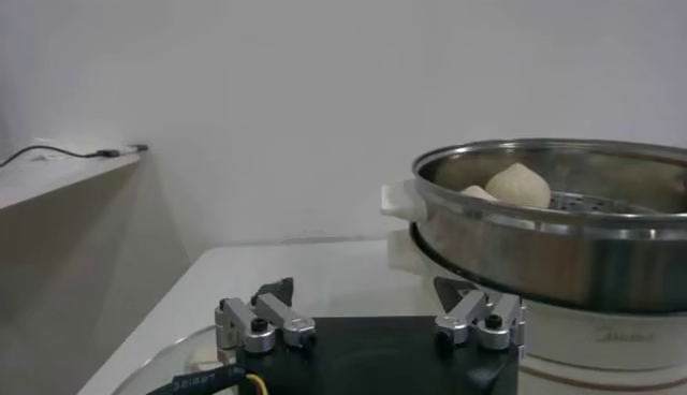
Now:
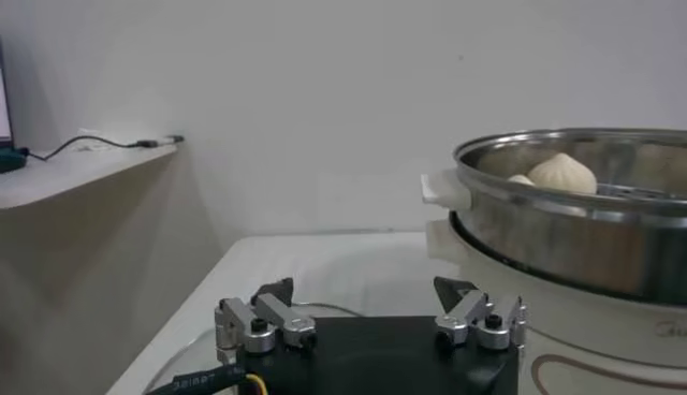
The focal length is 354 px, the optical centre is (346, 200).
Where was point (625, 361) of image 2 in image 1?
[571, 365]
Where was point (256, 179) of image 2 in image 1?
[223, 188]
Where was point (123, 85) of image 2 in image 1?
[82, 92]
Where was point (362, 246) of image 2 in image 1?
[331, 254]
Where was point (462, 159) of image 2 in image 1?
[420, 171]
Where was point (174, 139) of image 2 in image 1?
[137, 148]
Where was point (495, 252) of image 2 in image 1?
[451, 263]
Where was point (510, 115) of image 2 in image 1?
[473, 124]
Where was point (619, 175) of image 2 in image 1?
[569, 183]
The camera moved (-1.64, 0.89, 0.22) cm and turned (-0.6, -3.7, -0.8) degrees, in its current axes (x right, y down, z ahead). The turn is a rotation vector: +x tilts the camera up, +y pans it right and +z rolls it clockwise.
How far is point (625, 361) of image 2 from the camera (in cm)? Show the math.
Match in image 1: (571, 365)
Lens distortion: small
Corrected for the turn = (571, 365) rotated by (0.6, 3.7, 0.8) degrees = (601, 371)
Shift in x = 601 − 625 = -24 px
Pixels from centre = 601 − 346 = 255 px
Depth = (focal length × move right − pixels from centre × move ahead) ÷ shift = (354 × (-1.64) − 255 × 0.22) ÷ (-24) = (-580.56 − 56.1) ÷ (-24) = -636.66 ÷ (-24) = 26.5 cm
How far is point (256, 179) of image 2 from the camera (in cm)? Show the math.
Match in image 1: (223, 188)
Lens distortion: small
Corrected for the turn = (223, 188) rotated by (0.6, 3.7, 0.8) degrees = (248, 183)
Shift in x = 248 − 256 = -8 px, too small to triangulate
Depth by eye ≈ 72.4 cm
